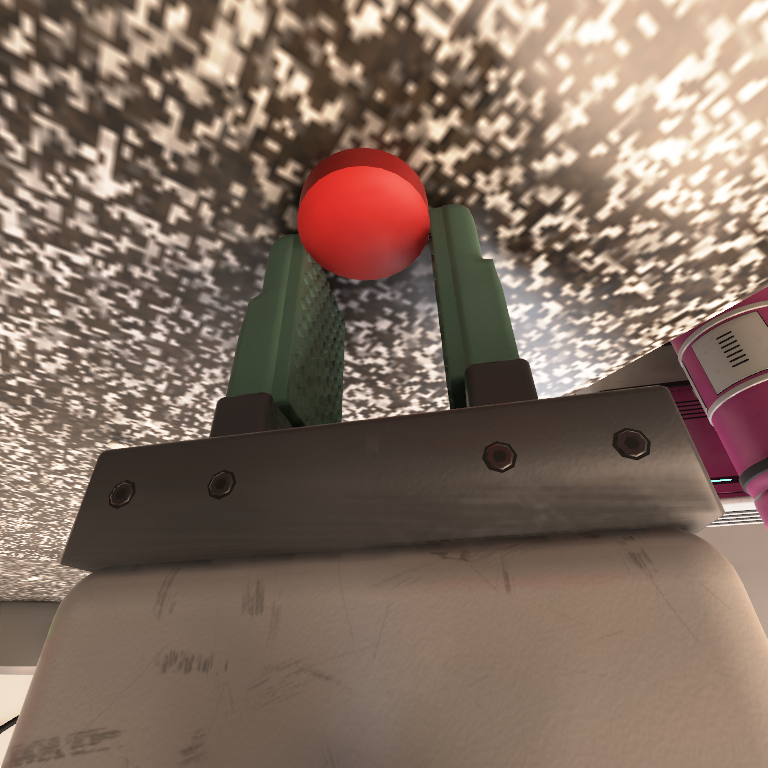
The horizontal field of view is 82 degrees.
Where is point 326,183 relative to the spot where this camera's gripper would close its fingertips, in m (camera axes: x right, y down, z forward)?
(-0.012, -0.012, -0.032)

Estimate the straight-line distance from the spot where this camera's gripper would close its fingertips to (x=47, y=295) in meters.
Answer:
0.10

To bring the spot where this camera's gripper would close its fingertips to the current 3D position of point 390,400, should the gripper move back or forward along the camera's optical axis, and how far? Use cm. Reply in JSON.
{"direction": "forward", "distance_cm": 5.6}

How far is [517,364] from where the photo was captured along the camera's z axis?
77mm

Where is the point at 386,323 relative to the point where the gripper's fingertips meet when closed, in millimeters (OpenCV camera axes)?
(2, 12, 18)

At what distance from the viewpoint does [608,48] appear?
8.3 centimetres

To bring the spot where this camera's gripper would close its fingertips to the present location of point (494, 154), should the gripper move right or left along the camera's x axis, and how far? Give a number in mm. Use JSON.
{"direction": "right", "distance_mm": 26}

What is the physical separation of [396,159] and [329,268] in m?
0.03

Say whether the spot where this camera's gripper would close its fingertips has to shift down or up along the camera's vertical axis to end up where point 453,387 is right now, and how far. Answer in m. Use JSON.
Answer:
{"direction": "down", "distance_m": 0.033}

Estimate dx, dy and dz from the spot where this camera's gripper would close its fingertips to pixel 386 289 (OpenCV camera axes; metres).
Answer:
(0.002, 0.003, 0.005)

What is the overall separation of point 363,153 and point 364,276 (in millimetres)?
29

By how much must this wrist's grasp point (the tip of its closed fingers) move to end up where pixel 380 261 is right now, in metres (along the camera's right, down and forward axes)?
(0.000, 0.001, -0.016)

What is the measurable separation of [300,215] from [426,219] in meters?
0.03

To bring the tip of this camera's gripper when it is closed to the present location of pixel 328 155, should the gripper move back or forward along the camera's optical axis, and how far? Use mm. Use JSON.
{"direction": "back", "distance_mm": 28}

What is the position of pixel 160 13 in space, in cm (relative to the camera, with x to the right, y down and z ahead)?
(-4.0, -6.6, 7.8)

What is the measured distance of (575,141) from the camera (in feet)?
0.32

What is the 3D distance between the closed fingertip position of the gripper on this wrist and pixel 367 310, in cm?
1.6

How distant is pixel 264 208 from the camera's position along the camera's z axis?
110 millimetres

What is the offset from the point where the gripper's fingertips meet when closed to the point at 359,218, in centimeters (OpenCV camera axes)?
(-0.5, -0.6, -2.7)

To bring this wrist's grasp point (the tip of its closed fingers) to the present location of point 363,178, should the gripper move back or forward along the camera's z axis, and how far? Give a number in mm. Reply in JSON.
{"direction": "back", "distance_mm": 33}
